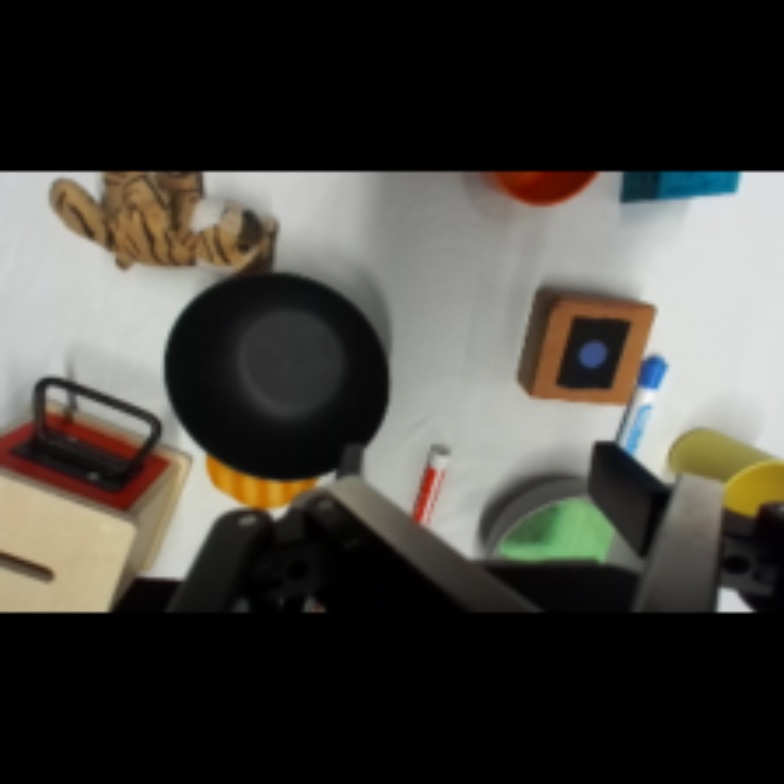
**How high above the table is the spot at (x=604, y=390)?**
1.5 inches.

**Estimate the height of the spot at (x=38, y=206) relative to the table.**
0.0 inches.

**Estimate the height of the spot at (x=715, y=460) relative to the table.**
1.9 inches.

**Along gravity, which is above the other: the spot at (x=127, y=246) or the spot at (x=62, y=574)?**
The spot at (x=62, y=574).

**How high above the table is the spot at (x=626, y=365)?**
1.6 inches.

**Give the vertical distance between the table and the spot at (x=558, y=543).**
0.6 inches.

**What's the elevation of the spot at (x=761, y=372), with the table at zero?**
0.0 inches.

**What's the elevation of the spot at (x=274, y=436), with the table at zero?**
0.8 inches.

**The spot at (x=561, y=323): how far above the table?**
1.6 inches.

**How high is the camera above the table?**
15.0 inches.

